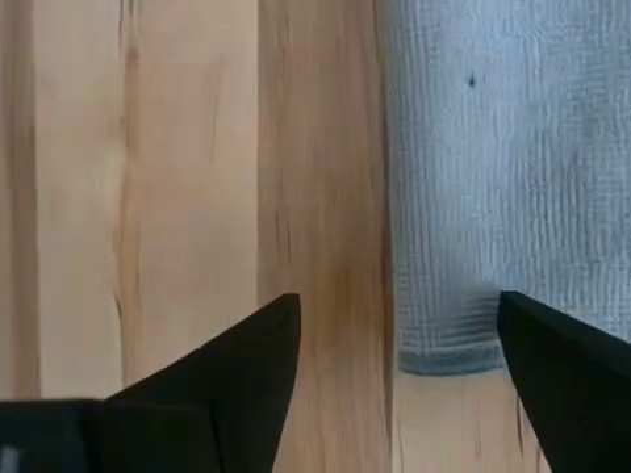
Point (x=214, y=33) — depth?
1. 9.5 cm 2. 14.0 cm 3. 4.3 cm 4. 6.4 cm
2

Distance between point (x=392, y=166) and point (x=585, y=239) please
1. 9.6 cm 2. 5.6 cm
2

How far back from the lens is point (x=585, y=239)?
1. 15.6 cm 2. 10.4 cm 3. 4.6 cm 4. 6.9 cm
2

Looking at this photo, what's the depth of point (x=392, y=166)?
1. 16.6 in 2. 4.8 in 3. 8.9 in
2

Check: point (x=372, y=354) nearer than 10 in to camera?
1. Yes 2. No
1

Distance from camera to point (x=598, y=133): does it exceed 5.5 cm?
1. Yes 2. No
1

